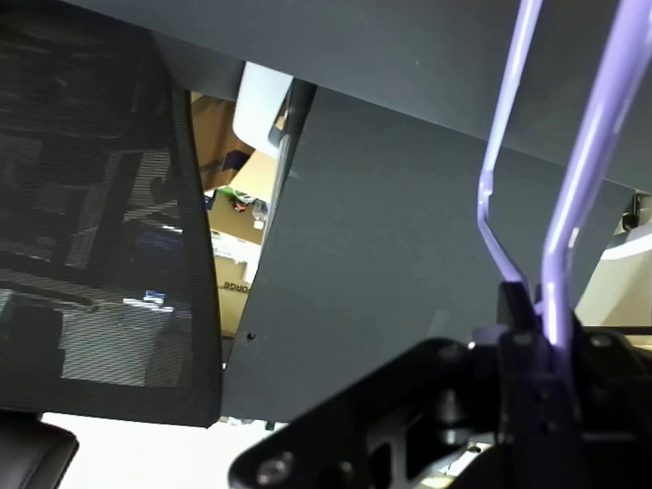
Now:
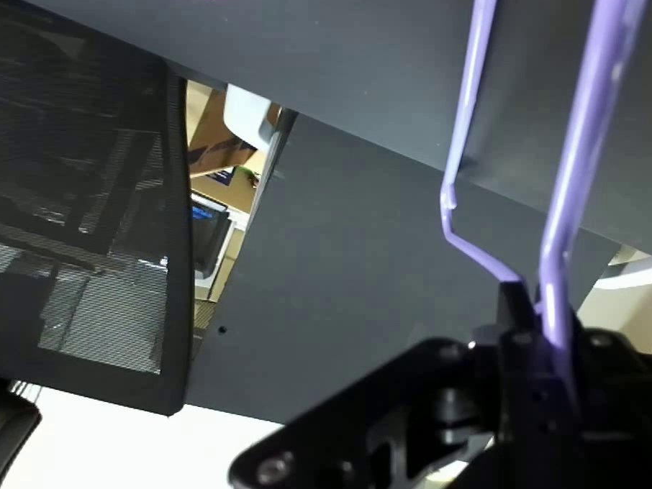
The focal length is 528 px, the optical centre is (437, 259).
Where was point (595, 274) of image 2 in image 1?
[600, 250]
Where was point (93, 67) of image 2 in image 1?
[94, 90]
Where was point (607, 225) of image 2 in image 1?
[635, 174]
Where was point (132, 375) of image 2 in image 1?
[162, 393]
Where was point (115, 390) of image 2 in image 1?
[148, 410]
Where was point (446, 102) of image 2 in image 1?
[496, 63]
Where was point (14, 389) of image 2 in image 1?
[44, 419]
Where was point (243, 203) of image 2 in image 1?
[230, 228]
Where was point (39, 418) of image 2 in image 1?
[77, 444]
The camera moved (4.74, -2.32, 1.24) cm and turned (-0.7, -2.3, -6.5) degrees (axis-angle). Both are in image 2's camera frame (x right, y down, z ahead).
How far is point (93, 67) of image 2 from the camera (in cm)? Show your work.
In image 1: (94, 90)
Lens distortion: small
Corrected for the turn = (94, 90) rotated by (0.7, 2.3, 6.5) degrees = (143, 51)
Disparity in x = 143 - 93 = 50 px
Pixels from centre = 143 - 437 = -294 px
Depth = (focal length × move right - pixels from centre × move ahead) / disparity = (528 × 4.74 - (-294) × 1.24) / 50 = (2502.72 - (-364.56)) / 50 = 2867.28 / 50 = 57.3 cm
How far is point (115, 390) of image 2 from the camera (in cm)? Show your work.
In image 1: (148, 410)
Lens distortion: small
Corrected for the turn = (148, 410) rotated by (0.7, 2.3, 6.5) degrees = (161, 368)
Disparity in x = 161 - 115 = 46 px
Pixels from centre = 161 - 437 = -276 px
Depth = (focal length × move right - pixels from centre × move ahead) / disparity = (528 × 4.74 - (-276) × 1.24) / 46 = (2502.72 - (-342.24)) / 46 = 2844.96 / 46 = 61.8 cm
